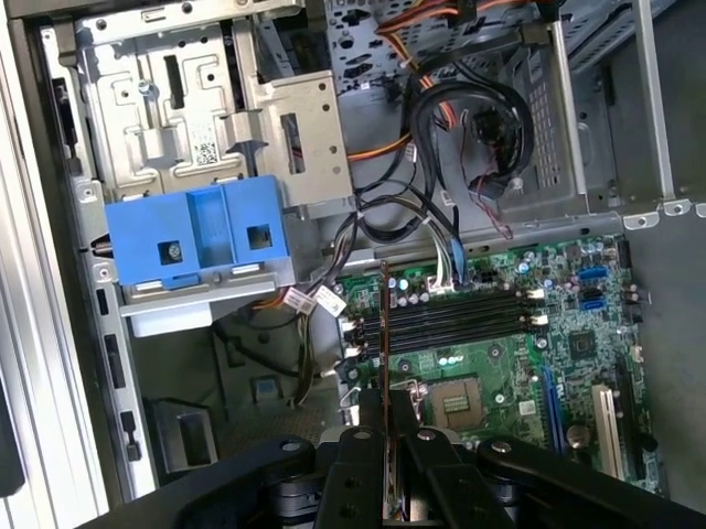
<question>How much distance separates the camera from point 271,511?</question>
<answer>9.9 cm.</answer>
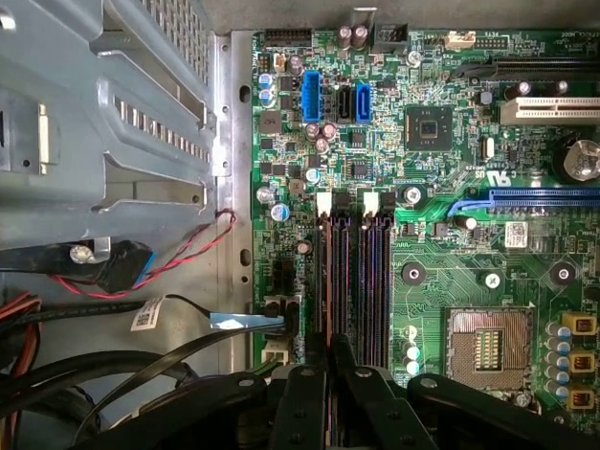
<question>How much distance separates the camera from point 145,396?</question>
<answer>20.2 cm.</answer>
